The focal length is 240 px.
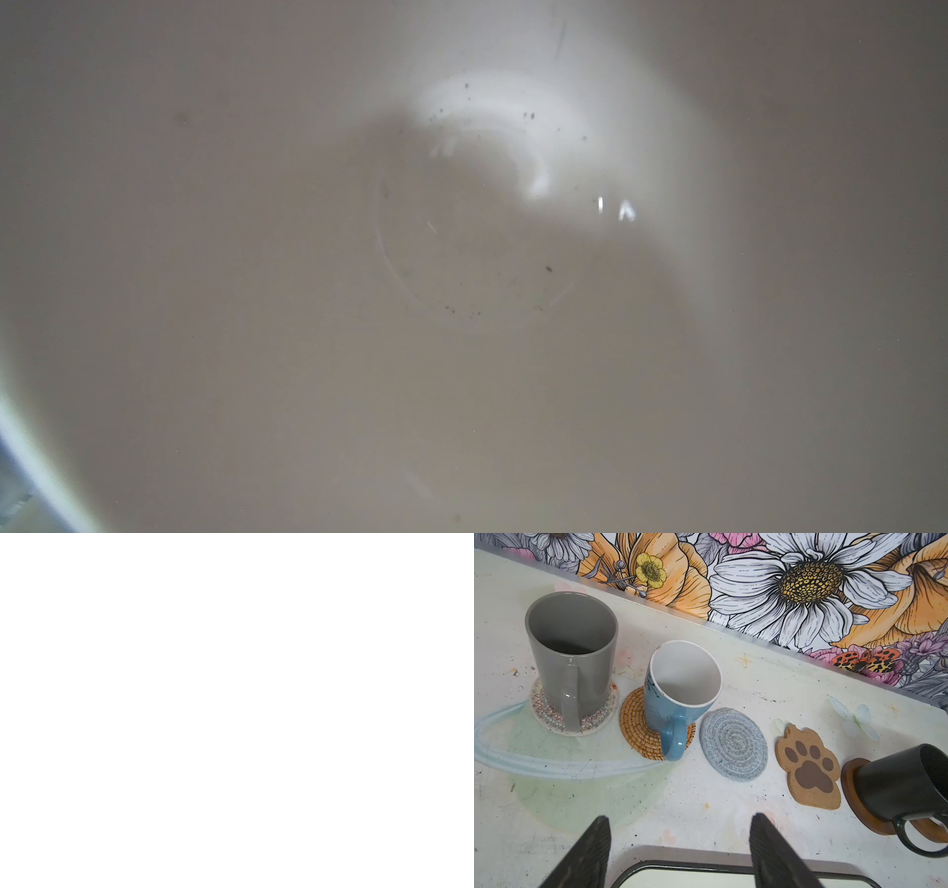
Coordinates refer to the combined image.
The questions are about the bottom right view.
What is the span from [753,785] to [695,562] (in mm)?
359

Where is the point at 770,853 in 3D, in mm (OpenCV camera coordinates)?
(19, 44, 87)

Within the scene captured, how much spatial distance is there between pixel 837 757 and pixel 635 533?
0.50 metres

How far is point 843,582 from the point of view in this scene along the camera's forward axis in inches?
17.68

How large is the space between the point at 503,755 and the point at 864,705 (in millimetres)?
640

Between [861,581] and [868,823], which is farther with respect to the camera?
[861,581]

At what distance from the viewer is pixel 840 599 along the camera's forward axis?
1.562 feet

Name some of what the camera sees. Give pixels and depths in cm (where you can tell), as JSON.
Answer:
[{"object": "rattan coaster", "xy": [637, 728], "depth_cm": 31.4}, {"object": "grey woven coaster", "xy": [734, 744], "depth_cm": 36.6}, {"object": "grey cup", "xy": [570, 653]}, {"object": "black cup", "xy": [910, 779], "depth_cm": 35.5}, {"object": "light blue cup", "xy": [673, 694]}, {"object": "patterned coaster", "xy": [604, 712], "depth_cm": 29.9}]

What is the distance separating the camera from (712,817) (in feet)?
1.02

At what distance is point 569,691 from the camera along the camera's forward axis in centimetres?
19.5

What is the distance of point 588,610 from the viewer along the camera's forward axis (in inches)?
9.22

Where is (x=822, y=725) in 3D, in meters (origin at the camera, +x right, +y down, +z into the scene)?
(0.203, 0.023, 0.477)

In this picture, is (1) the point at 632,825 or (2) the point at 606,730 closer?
(1) the point at 632,825

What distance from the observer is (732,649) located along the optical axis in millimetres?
475

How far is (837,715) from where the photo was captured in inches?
19.99

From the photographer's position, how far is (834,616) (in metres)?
0.51

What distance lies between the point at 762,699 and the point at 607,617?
296mm

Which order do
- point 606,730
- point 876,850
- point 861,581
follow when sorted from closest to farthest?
point 606,730, point 876,850, point 861,581
